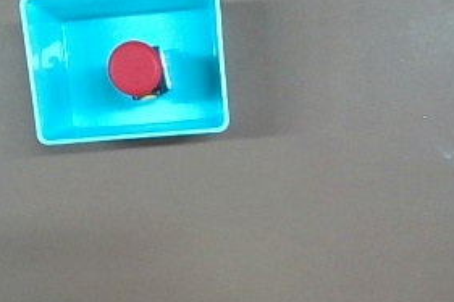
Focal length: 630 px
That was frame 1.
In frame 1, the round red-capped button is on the left.
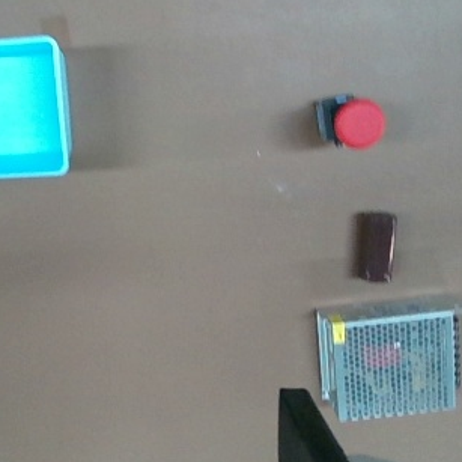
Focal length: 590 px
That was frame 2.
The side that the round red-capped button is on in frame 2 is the right.
